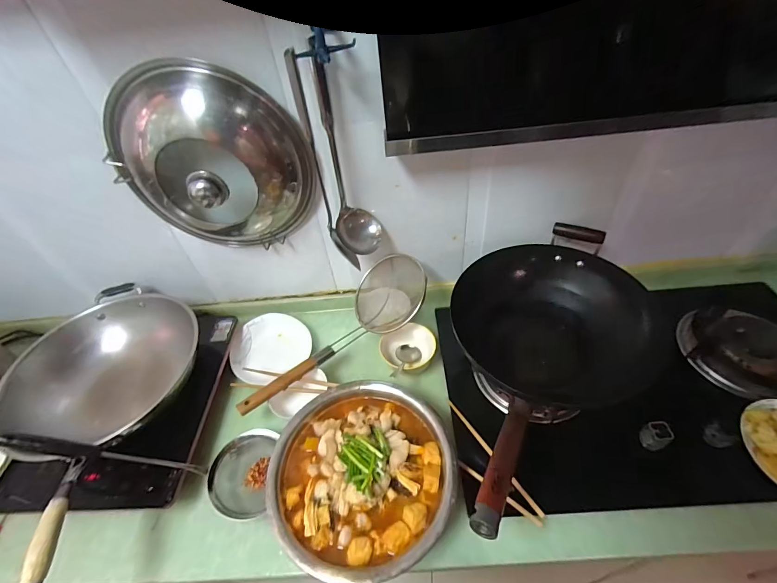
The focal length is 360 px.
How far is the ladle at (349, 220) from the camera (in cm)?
62.7
